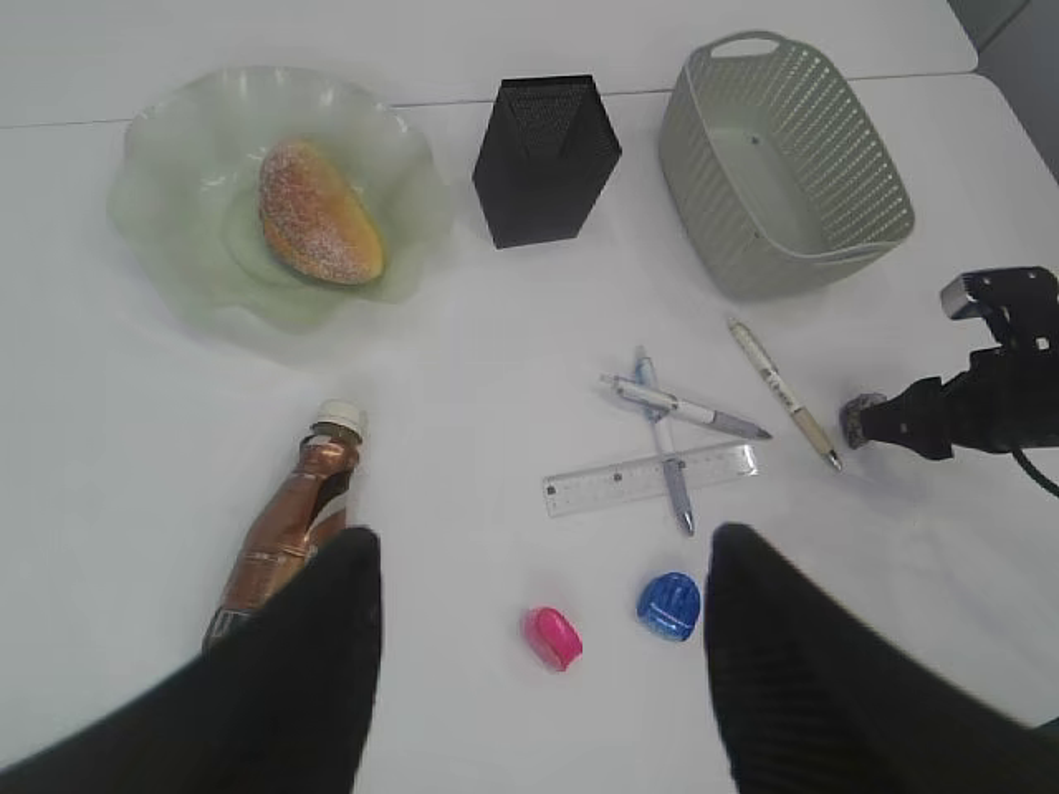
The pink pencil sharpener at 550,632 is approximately 3.9 cm in width.
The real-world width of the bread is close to 6.9 cm.
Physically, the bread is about 10.7 cm in length.
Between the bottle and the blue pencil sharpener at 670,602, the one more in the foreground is the bottle.
